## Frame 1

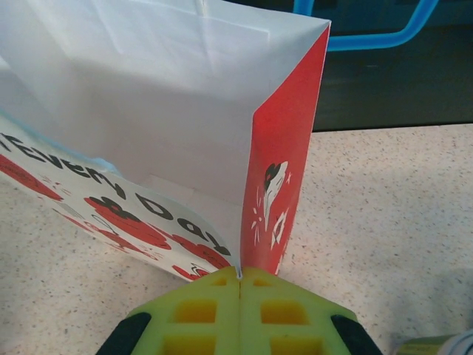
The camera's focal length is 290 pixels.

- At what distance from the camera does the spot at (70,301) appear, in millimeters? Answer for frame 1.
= 332
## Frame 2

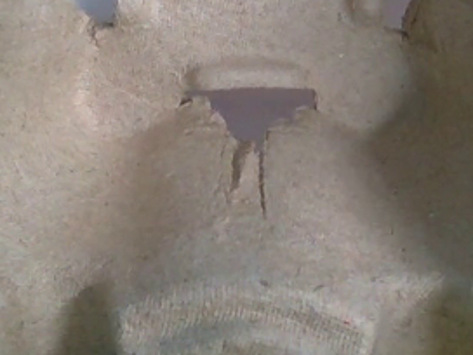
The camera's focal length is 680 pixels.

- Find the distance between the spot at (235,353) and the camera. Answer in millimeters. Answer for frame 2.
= 84
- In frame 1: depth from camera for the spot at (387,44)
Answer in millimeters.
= 300
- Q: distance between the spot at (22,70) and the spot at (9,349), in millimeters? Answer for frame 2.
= 37
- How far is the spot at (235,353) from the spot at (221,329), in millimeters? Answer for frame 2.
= 3
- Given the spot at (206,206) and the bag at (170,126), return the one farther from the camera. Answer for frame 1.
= spot at (206,206)
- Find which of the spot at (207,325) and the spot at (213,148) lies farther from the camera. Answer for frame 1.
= spot at (213,148)
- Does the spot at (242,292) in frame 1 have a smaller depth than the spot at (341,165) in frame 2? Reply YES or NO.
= YES
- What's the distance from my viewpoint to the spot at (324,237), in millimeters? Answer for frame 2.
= 95
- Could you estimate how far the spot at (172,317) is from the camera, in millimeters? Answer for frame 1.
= 65
